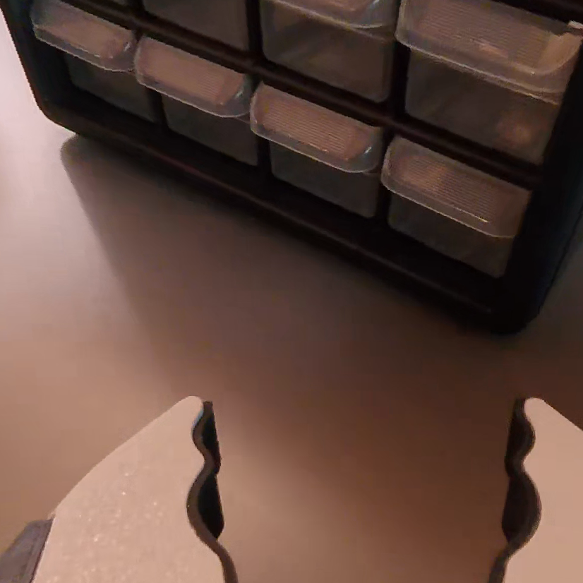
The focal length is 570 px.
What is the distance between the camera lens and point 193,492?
92 mm

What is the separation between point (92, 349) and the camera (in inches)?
8.98

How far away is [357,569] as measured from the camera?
156mm

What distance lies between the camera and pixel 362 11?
197 mm

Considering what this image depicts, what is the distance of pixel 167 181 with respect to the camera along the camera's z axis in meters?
0.31
